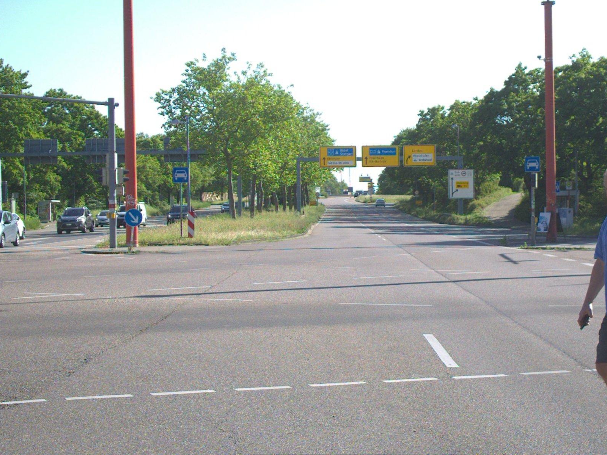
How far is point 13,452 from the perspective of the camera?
328 inches

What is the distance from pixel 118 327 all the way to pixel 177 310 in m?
2.54

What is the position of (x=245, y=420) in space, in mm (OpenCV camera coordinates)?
(-434, 1430, 9683)

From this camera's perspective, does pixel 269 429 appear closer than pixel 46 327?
Yes

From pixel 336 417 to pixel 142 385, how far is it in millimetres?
2271

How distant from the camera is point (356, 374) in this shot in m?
12.2

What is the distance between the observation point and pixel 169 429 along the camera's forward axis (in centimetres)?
919

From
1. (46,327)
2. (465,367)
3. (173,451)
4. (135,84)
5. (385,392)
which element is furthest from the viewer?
(135,84)

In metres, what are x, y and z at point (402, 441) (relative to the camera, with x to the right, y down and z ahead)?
(0.67, 1.43, 8.74)

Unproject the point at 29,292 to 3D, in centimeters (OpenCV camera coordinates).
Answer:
(-481, 113, 2293)

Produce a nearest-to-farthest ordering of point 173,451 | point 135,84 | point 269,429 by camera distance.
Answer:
point 173,451 < point 269,429 < point 135,84

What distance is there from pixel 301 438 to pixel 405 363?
4154mm

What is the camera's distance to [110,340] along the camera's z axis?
14.9 metres

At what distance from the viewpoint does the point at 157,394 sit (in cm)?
1082

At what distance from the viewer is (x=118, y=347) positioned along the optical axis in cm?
1418

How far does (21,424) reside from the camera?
9465 millimetres

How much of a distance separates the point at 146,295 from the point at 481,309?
6.15 m

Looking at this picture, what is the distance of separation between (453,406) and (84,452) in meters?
3.13

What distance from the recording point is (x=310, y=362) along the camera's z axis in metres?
13.0

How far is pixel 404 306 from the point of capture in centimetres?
1990

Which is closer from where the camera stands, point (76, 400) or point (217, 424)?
point (217, 424)

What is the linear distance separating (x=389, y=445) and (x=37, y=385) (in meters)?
4.08

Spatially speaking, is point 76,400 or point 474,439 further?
point 76,400
